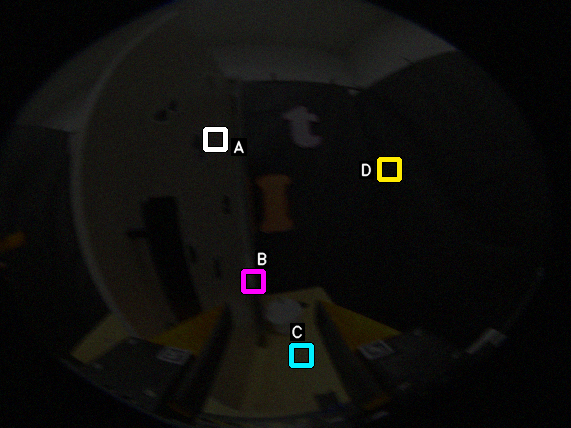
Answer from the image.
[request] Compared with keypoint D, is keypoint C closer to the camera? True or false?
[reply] true
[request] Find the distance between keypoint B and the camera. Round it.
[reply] Around 46 cm.
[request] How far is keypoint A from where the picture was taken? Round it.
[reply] Around 30 cm.
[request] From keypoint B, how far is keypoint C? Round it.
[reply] Straight line: 39 cm.
